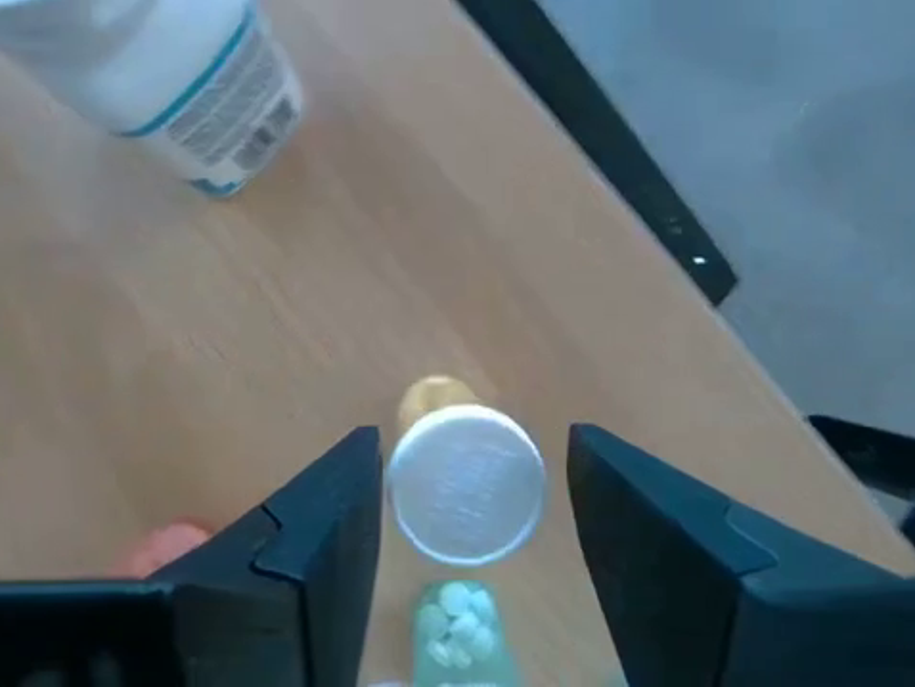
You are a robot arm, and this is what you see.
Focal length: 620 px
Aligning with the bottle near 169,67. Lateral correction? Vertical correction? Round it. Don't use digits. five centimetres to the left / six centimetres up
